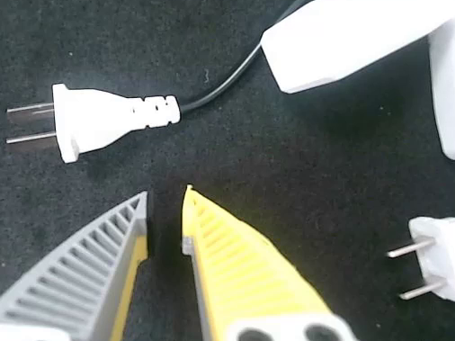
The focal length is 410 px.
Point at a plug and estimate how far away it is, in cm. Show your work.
Location: (441, 238)
Edge pixels: (427, 217), (427, 292)
Apparent size = 292 - 217 = 75 px
True size: about 2.3 cm
Depth = focal length * true size / apparent size = 410 * 2.3 / 75 = 12.6 cm
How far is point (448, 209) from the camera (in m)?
0.134
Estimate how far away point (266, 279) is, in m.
0.093
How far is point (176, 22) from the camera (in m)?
0.141
